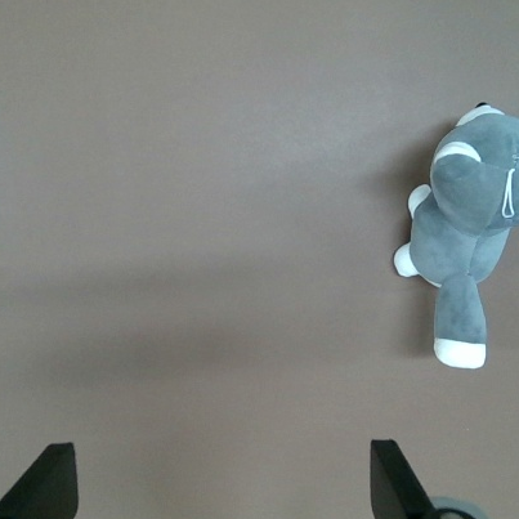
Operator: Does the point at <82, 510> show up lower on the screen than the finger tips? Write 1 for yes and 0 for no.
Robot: 1
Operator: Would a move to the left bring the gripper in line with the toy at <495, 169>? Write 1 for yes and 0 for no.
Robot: 0
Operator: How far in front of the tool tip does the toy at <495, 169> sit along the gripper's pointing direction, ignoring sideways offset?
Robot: 30.3 cm
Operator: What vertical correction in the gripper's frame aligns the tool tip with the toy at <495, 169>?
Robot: up 11.5 cm
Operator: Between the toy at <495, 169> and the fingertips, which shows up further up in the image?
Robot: the toy at <495, 169>
